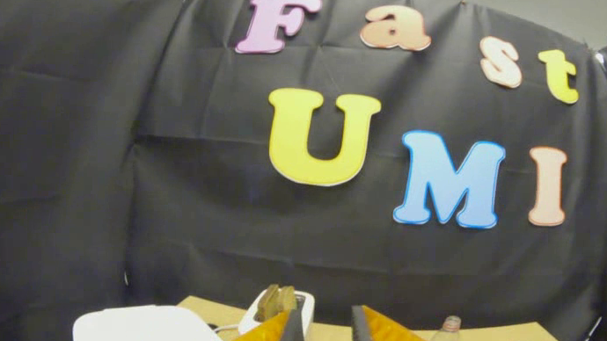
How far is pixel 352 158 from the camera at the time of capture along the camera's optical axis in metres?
0.88

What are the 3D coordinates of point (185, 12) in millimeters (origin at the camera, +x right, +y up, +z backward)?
(-555, 827, -1011)

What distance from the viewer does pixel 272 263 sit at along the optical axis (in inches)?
35.19

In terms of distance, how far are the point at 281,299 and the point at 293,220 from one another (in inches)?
14.34

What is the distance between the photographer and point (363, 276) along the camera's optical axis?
0.85 meters

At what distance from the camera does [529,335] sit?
547mm

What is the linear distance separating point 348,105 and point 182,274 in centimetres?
90.4

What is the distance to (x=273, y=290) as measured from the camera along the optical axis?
61.2 centimetres

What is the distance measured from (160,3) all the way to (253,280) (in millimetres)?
1354

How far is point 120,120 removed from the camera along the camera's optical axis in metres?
0.87

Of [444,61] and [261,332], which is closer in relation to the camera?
[261,332]

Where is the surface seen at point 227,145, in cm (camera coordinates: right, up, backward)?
(-26.2, 9.9, -93.5)

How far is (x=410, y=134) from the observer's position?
0.85 meters

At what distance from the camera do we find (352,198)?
2.855 ft

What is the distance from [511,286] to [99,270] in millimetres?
1513

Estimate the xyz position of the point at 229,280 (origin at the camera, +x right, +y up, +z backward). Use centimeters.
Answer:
(-27.1, -43.8, -89.9)

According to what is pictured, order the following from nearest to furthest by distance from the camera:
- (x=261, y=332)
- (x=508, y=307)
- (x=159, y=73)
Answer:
(x=261, y=332) → (x=508, y=307) → (x=159, y=73)

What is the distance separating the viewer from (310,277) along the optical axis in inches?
34.44

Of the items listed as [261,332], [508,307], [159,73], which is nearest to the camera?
[261,332]

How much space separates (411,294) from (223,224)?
703 millimetres

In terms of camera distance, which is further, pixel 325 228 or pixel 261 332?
pixel 325 228

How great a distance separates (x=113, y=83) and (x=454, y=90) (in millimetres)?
1211
